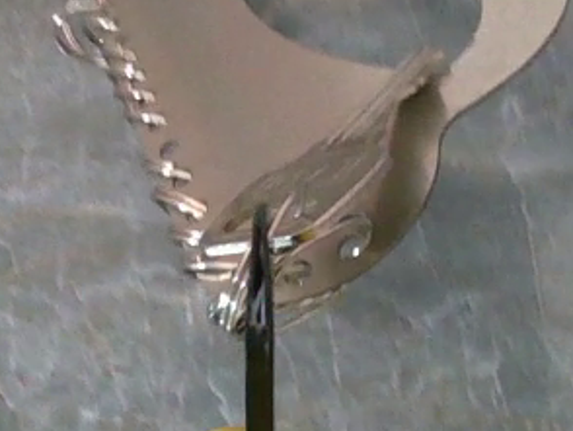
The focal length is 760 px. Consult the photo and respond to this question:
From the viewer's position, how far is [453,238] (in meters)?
0.159

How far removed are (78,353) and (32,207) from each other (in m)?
0.045

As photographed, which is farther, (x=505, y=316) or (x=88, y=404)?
(x=88, y=404)

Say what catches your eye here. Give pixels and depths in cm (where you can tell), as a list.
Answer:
- keyring [119, 47]
- thin dark key [258, 369]: 7.3 cm

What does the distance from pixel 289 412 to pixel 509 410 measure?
0.046m

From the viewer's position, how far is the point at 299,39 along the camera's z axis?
0.185 metres

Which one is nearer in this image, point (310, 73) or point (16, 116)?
point (310, 73)

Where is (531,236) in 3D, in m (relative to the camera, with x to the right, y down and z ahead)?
(0.049, 0.004, 0.152)

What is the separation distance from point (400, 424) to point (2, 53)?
161mm

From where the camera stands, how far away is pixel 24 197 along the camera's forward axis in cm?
21.4

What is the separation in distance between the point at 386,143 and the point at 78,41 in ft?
0.382

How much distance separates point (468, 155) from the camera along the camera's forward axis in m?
0.161

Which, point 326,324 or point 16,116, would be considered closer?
point 326,324

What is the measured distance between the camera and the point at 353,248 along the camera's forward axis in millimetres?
135

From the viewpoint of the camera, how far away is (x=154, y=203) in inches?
7.56

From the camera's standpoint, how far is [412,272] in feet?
0.529

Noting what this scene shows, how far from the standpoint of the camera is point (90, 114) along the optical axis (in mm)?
209

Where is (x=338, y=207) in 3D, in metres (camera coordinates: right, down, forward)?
(0.009, -0.001, 0.135)
